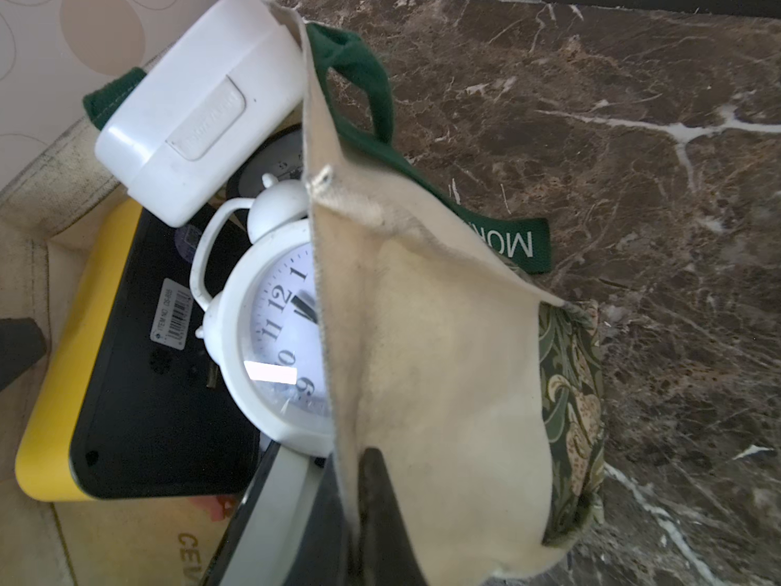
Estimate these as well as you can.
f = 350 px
Q1. Tallying items from right to left across the image, does the white twin-bell alarm clock @ (x=278, y=350) get tallied before the yellow-and-black clock @ (x=71, y=371)?
A1. Yes.

Q2. Of the gripper's right or left sides in the wrist camera view, which one has the yellow-and-black clock @ (x=71, y=371)?
A2. Left.

